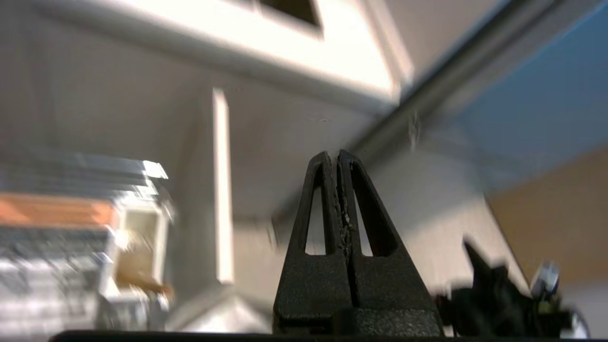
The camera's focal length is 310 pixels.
Question: Quick check: how far is the surface at 272,174 from the surface at 139,243? Round it.
Answer: ~0.46 metres

Question: So how far away from us is the surface at 269,61 in this picture? Round it.
Answer: ~0.55 metres

Question: is the surface at 272,174 behind the surface at 161,134 depth-wise
Answer: yes

Question: Where along the depth axis is the surface at 27,16, counting from the camera? Round it.
Answer: ~0.42 metres

Question: What's the camera depth reading for the surface at 60,49? Round it.
Answer: ~0.47 metres

Question: depth check: the surface at 331,123 vs the surface at 139,243, which is farther
Answer: the surface at 331,123

